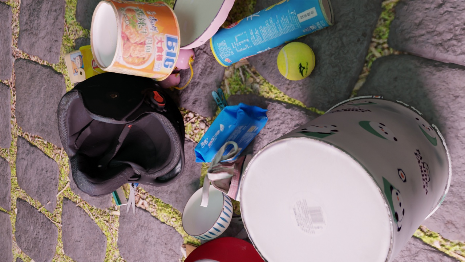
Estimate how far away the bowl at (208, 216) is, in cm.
71.5
